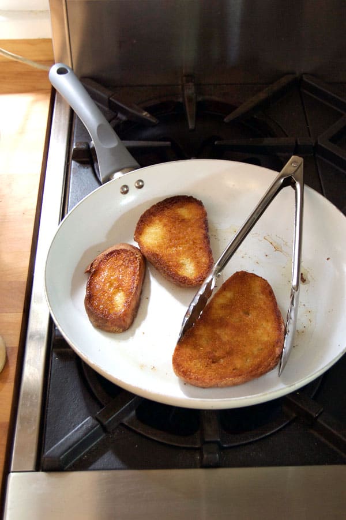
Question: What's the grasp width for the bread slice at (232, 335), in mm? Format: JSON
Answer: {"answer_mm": 84}

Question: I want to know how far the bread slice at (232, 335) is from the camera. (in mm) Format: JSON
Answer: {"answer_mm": 737}

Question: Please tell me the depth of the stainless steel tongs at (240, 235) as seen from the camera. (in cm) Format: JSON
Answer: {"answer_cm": 77.9}

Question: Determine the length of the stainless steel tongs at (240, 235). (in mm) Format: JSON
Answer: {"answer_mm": 217}

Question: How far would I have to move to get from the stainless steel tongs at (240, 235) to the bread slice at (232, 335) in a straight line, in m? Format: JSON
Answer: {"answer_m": 0.106}

